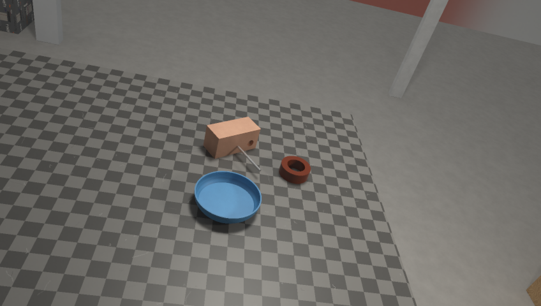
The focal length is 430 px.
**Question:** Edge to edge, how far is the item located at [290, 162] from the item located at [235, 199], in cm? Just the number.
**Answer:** 8

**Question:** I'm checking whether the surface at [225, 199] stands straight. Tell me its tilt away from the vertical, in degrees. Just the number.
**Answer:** 90

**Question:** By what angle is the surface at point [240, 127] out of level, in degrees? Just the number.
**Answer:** 0

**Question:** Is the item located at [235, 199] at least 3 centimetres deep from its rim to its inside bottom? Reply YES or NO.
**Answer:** NO

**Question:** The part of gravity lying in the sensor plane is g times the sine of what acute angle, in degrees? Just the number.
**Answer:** 54

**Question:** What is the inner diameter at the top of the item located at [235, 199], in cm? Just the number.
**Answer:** 10

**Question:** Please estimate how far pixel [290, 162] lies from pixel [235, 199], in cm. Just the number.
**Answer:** 14

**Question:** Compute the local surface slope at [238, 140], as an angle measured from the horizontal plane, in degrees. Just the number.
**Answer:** 90

